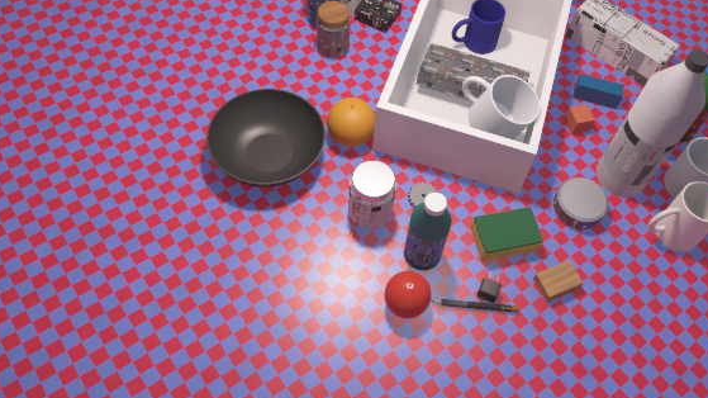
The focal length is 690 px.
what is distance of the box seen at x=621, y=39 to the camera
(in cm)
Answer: Its depth is about 123.8 cm.
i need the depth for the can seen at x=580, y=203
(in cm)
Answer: The can seen at x=580, y=203 sits about 109.9 cm away.
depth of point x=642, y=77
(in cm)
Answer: 125.9 cm, roughly.
